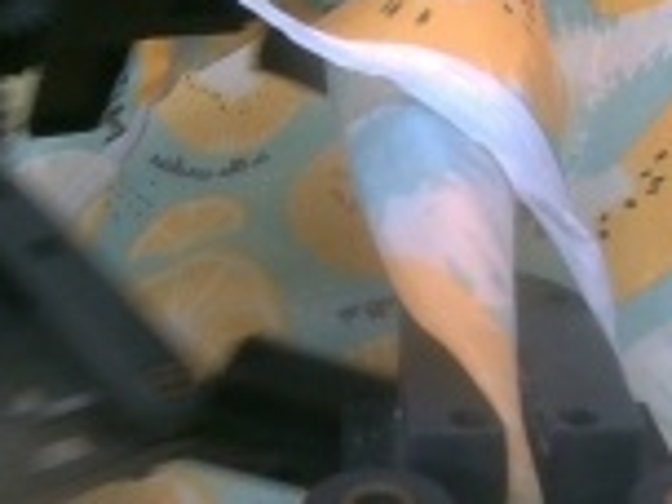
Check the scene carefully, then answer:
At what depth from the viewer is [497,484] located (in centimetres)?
8.0

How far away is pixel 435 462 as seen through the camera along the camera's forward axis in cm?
8.0

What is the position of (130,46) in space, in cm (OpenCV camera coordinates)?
(-3.6, -3.6, 17.3)

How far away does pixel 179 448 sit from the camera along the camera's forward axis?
0.119 meters

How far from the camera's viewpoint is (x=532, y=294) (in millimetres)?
105

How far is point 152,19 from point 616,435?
0.397 ft

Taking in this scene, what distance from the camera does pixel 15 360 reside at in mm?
121

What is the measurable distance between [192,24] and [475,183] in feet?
0.291

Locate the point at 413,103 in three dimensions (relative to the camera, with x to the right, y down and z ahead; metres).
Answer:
(0.009, -0.017, 0.113)

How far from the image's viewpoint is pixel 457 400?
0.084 metres

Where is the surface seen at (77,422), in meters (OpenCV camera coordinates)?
(-0.031, 0.021, 0.119)

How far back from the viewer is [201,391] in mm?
116

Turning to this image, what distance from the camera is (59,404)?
0.119m

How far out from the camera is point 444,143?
0.355 feet
